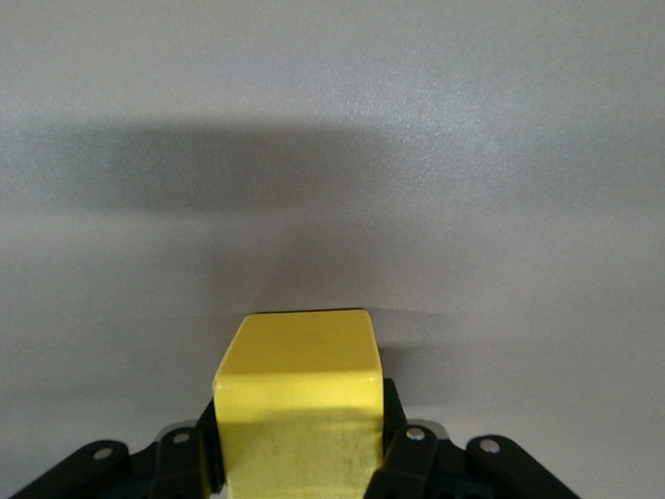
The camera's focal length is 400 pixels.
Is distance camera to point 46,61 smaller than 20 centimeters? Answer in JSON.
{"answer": true}

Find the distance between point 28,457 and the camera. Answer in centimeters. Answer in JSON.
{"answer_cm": 17}

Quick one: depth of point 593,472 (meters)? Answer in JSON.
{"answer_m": 0.18}

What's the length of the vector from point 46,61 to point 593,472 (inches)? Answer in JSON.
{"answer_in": 11}

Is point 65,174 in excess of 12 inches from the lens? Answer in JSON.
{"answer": false}

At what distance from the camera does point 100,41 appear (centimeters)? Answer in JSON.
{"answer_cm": 13}

